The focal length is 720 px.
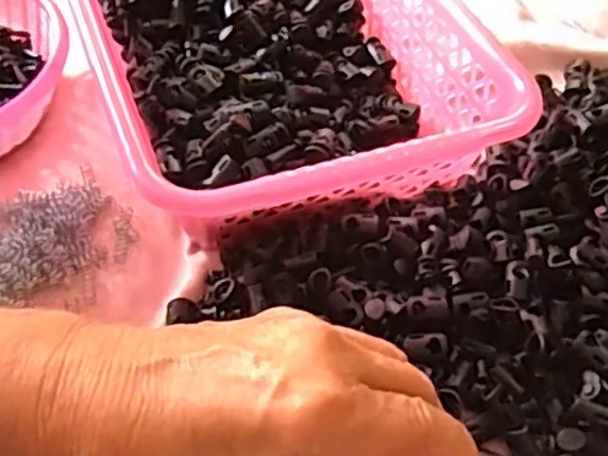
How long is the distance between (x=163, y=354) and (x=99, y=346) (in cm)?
2.2

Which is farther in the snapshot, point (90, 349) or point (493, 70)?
point (493, 70)

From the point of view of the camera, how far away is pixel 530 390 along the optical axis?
0.342 m

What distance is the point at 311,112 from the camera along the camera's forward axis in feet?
1.378

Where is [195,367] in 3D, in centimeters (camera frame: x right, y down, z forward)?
(-3.4, 4.3, 23.0)

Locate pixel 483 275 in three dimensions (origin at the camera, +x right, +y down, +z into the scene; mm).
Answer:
(91, 23, 370)

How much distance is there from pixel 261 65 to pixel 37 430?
28.0cm

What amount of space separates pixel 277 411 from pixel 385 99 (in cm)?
27.7

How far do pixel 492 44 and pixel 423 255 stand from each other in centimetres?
12.7

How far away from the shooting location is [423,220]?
38.5cm

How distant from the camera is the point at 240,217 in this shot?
0.361 meters

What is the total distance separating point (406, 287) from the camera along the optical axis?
1.214ft

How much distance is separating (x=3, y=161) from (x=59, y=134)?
0.124ft

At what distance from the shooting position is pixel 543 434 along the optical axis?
33.6 cm

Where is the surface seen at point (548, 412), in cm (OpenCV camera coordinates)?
(11.3, 8.4, 34.1)

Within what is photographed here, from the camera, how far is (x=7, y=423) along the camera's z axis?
218mm

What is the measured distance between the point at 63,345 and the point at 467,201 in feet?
0.821

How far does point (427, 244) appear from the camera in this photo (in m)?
0.376

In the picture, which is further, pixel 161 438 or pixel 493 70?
pixel 493 70

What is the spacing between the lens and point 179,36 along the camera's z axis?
17.77 inches
